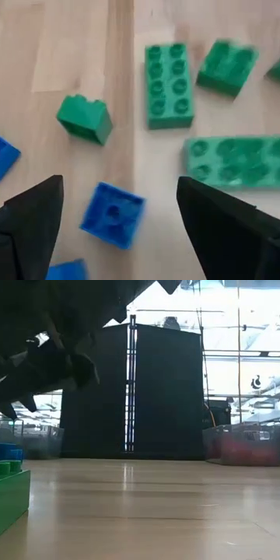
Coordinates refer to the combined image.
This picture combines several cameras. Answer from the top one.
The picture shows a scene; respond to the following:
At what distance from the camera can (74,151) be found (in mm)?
192

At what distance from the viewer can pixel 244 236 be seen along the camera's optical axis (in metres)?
0.071

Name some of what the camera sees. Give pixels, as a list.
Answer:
- small blue block (113, 215)

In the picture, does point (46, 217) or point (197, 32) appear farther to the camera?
point (197, 32)

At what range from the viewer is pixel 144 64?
217 millimetres

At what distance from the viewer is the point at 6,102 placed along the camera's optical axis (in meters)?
0.213

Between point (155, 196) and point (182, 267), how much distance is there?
4.6cm

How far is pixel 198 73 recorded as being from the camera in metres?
0.193

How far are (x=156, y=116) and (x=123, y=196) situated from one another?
0.059m

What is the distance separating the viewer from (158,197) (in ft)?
0.578

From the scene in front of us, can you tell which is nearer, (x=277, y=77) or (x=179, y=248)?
(x=179, y=248)

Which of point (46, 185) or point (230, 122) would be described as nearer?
point (46, 185)

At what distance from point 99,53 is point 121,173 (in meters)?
0.114

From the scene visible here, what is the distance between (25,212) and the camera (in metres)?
0.064

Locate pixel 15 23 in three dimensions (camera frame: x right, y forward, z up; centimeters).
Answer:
(-13.1, 24.8, 12.4)

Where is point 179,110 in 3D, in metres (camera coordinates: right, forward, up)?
(0.026, 0.178, 0.020)

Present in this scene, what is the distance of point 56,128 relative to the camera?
200 millimetres

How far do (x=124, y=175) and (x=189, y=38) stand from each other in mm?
132
